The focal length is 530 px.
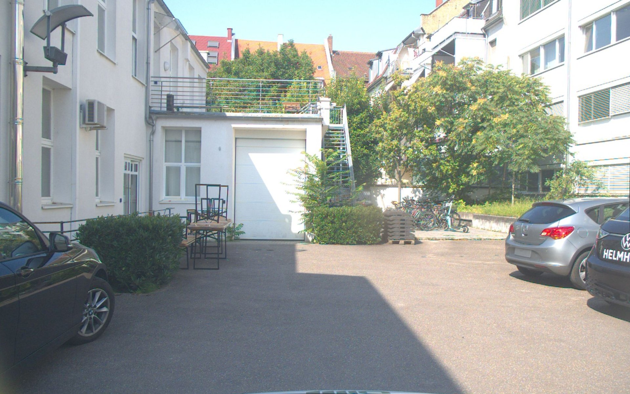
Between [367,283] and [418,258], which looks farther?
[418,258]

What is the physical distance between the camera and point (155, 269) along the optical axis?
25.9 ft

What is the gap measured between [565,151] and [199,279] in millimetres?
17343

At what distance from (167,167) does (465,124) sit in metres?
13.1

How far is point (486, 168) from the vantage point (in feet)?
79.4

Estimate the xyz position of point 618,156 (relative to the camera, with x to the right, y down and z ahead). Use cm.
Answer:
(1221, -146, 2168)

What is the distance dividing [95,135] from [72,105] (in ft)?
4.87

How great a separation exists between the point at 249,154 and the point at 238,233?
266cm

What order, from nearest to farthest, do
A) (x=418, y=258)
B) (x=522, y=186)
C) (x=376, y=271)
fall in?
(x=376, y=271) → (x=418, y=258) → (x=522, y=186)

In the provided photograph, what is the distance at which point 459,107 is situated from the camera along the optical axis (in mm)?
26098

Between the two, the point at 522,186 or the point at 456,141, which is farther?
the point at 522,186

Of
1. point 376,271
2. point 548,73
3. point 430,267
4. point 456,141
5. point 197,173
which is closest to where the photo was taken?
point 376,271

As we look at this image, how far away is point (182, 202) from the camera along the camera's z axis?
1756 centimetres

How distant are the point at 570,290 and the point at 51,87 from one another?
1078cm

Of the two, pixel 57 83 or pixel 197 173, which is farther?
pixel 197 173

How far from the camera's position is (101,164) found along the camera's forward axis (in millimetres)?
14276

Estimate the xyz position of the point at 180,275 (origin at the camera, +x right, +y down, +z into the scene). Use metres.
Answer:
(-2.45, 1.36, 9.29)

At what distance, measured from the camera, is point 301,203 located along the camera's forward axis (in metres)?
18.5

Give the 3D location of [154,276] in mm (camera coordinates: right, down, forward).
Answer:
(-2491, 1187, 7964)

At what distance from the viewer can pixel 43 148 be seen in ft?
33.8

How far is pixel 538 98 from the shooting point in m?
24.3

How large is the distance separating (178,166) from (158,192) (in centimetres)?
106

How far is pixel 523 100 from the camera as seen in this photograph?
23980 millimetres
